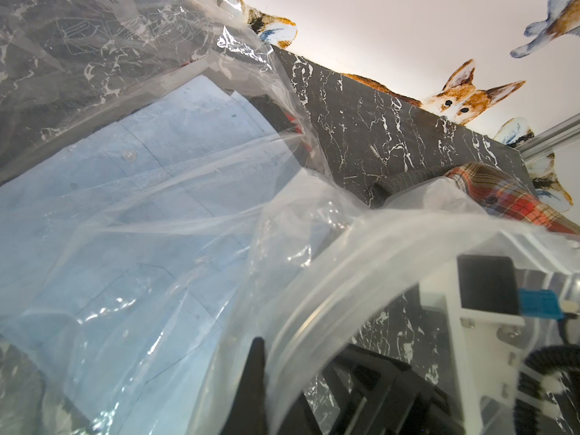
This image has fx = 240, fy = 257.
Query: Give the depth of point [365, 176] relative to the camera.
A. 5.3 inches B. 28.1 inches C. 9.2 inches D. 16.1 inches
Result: D.
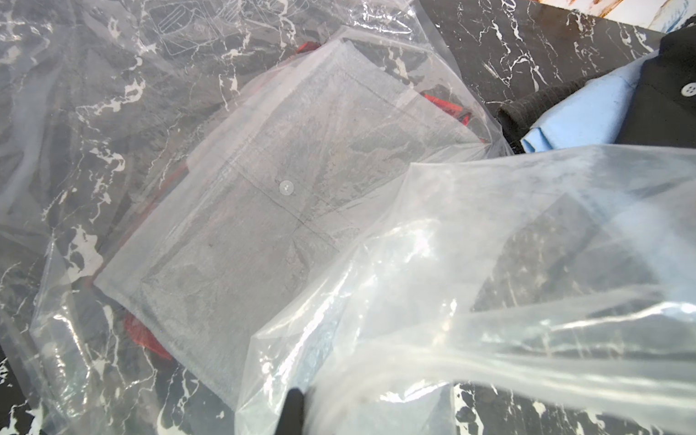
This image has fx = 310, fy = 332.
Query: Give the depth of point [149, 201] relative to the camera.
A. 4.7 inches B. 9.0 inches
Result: B.
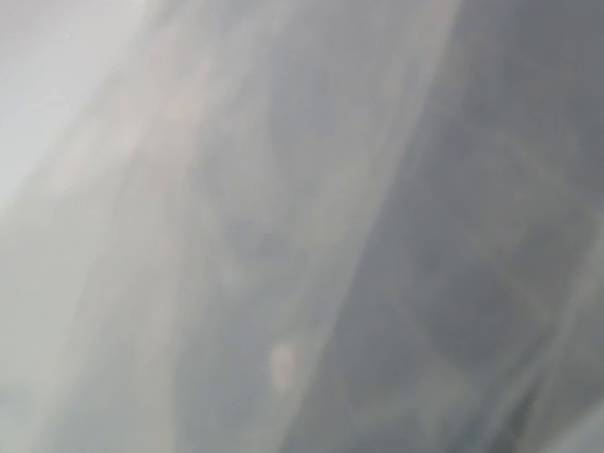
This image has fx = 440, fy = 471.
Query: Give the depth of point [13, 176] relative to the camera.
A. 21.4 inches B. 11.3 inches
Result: A.
